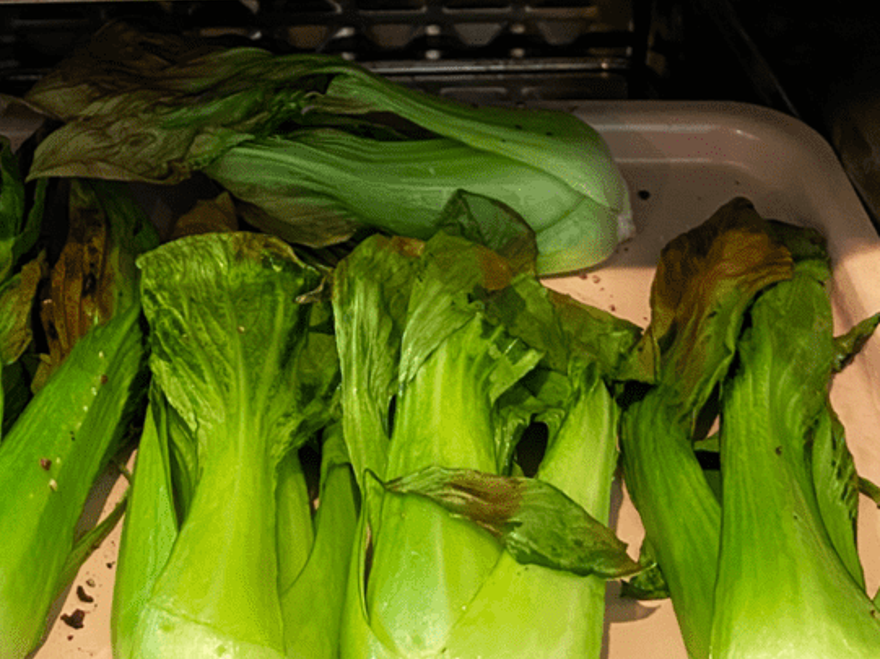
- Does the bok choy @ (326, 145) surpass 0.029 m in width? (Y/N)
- Y
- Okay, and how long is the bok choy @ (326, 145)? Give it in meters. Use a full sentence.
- Physically, the bok choy @ (326, 145) is about 0.157 m in length.
